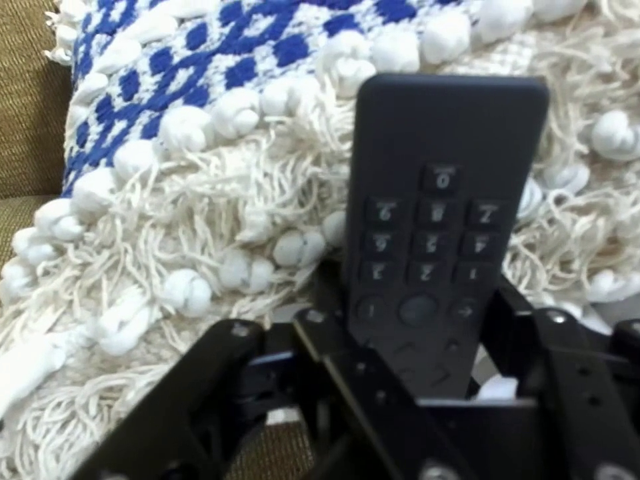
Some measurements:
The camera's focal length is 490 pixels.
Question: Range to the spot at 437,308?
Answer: ~0.144 m.

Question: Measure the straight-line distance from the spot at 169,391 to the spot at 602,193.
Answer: ~0.139 m.

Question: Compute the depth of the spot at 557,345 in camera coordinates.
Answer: ~0.109 m.

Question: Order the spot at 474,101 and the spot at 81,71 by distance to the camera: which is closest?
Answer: The spot at 474,101.

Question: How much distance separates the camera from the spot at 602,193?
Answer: ~0.155 m.

